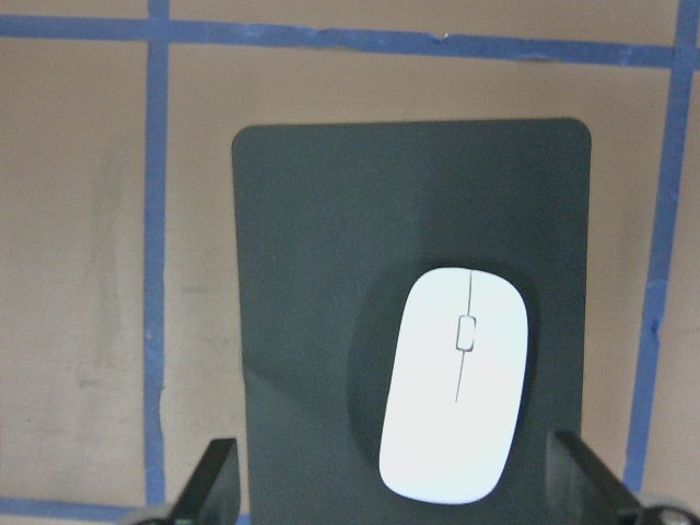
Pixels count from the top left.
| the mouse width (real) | 6 cm |
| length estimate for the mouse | 12 cm |
